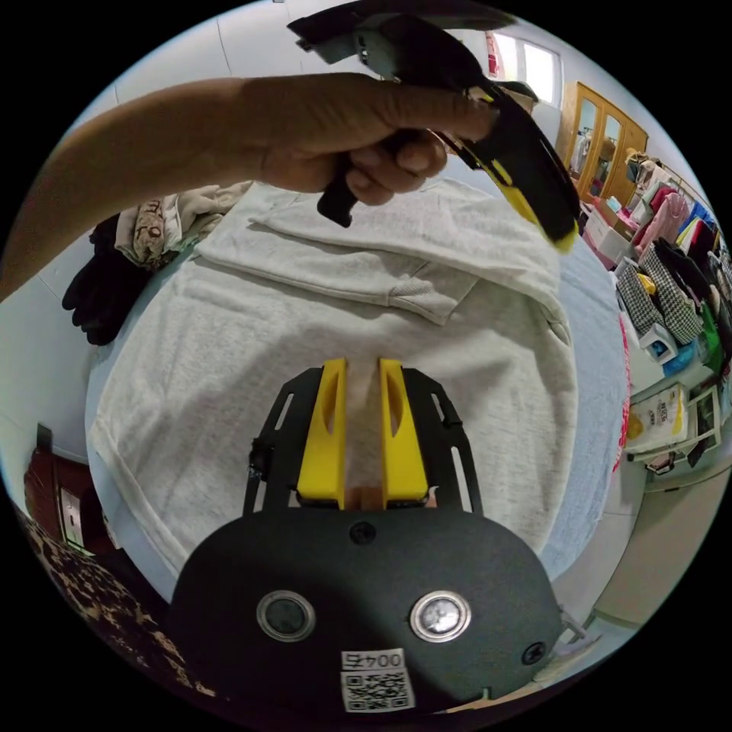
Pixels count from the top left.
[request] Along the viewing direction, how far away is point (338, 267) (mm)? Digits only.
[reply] 257
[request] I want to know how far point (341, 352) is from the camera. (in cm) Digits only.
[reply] 21.7
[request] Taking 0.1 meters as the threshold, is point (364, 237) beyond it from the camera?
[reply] yes
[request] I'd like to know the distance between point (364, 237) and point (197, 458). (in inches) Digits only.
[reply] 14.1
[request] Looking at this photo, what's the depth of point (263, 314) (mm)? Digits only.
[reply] 254
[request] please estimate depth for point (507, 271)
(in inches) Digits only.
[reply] 8.4
